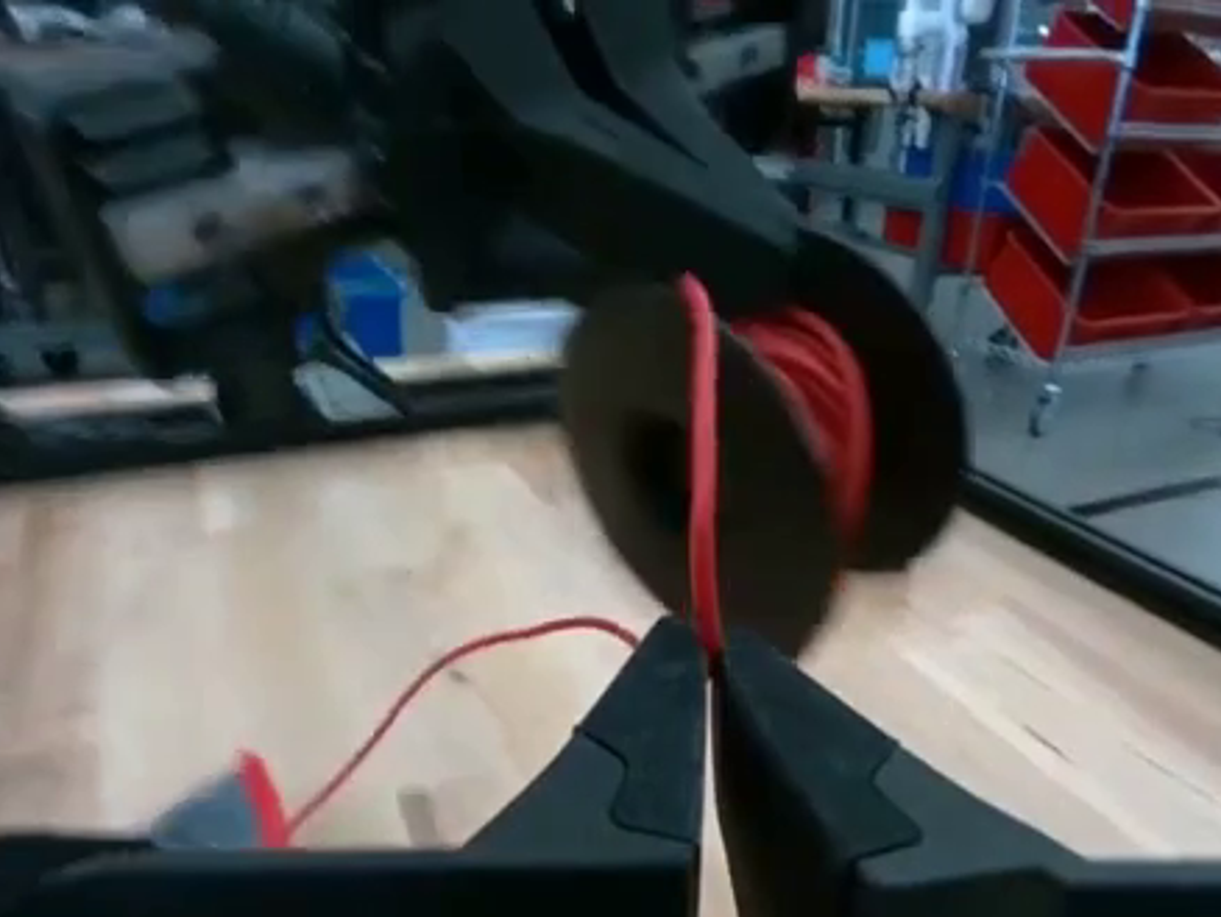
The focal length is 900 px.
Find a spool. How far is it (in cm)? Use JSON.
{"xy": [628, 352], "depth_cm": 14.6}
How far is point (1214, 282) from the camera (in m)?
3.104
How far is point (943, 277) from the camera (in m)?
3.305
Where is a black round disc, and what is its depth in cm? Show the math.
Position in the image: (846, 291)
Edge pixels: (852, 248), (920, 550)
Apparent size = √((920 - 852)² + (550 - 248)²) = 310 px
True size ≈ 4.9 cm
Distance = focal length · true size / apparent size = 900 · 4.9 / 310 = 14.2 cm
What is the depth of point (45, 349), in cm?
226.0
